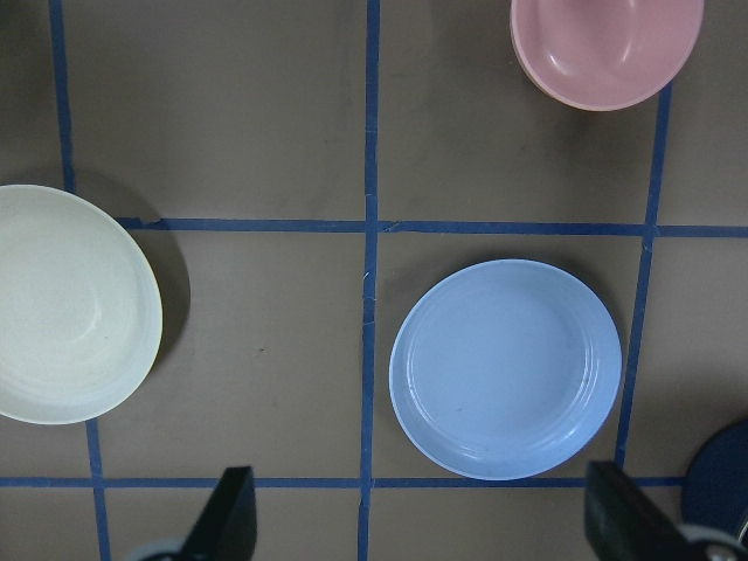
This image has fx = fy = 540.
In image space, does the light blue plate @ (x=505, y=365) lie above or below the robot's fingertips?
Above.
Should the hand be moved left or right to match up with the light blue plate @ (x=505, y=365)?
Right.
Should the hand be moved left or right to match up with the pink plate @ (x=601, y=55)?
Right.
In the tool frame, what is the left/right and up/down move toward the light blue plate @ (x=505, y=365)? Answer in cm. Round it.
10 centimetres to the right and 5 centimetres down.
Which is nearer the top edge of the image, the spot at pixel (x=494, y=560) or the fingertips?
The fingertips.
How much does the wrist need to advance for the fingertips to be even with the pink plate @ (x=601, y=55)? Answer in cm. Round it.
29 centimetres.
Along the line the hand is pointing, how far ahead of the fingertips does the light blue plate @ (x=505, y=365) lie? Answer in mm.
322 millimetres.
